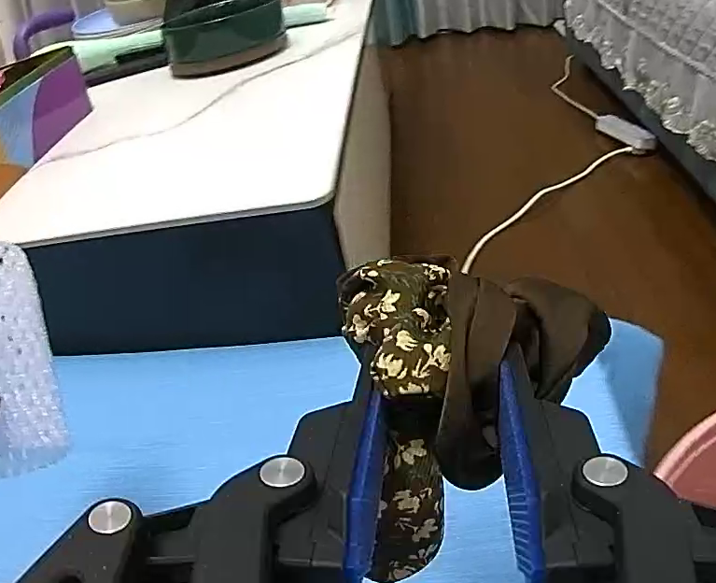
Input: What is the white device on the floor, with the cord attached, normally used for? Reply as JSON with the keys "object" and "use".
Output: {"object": "power strip", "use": "supplying electricity to plugged-in devices"}
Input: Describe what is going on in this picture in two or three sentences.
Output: A black gripper with blue pads is holding a bunched-up piece of dark fabric above a light blue surface. Behind it is a white-topped piece of furniture with several items on it. A white cord runs across a brown floor near what looks like a bed with frilly white bedding.
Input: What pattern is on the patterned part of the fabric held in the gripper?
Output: Pale cream flowers and leaves
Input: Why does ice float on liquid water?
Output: Ice floats because it is less dense than liquid water.
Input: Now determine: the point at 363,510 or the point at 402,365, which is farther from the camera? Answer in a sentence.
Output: The point at 402,365 is further.
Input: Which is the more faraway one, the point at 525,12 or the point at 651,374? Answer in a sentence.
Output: The point at 525,12 is more distant.
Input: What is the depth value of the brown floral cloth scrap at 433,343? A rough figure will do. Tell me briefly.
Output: Estimated at 111mm.
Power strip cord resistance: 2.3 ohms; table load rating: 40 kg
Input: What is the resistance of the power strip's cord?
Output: 2.3 ohms
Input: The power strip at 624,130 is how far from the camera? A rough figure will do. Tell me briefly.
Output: Close to 1086mm.
